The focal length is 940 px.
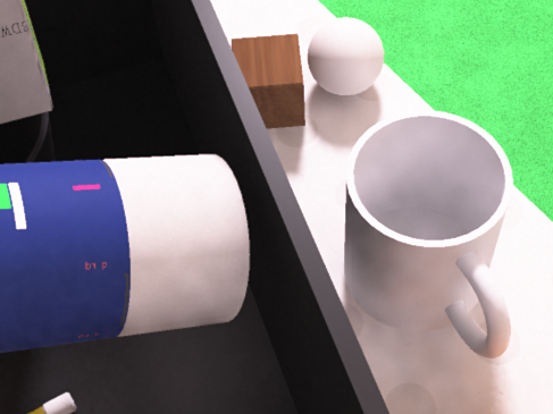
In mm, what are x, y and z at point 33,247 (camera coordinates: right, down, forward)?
(-72, 12, 282)

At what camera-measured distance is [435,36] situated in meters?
1.50

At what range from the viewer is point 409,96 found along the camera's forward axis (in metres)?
0.53

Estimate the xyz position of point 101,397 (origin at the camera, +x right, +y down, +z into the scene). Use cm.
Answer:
(-8.1, 8.8, 44.0)

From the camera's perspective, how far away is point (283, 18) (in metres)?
0.57

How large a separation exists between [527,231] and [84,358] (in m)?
0.23

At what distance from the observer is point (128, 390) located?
1.447 ft

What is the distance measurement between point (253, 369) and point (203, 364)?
24mm

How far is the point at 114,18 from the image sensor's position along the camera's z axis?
1.688 feet

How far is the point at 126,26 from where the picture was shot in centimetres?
52.2

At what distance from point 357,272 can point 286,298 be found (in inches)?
4.07

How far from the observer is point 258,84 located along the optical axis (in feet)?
1.62

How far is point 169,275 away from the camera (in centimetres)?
30.1
